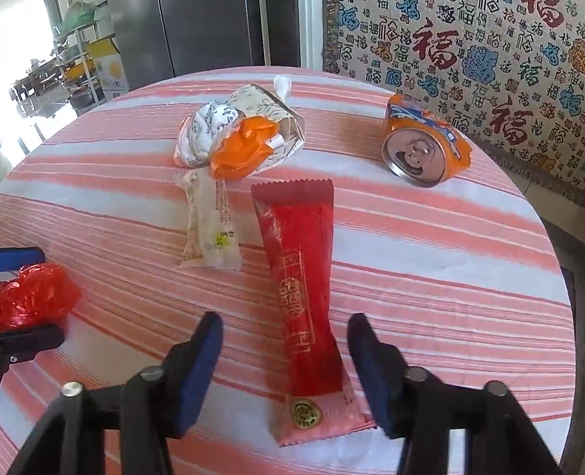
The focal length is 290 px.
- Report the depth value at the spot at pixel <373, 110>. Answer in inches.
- 11.2 in
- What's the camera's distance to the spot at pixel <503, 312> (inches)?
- 5.3 in
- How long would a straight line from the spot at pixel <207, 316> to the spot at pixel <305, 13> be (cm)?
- 76.2 cm
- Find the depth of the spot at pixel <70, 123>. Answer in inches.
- 12.8 in
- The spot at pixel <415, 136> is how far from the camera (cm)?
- 17.7 cm
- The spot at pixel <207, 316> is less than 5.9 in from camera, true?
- Yes
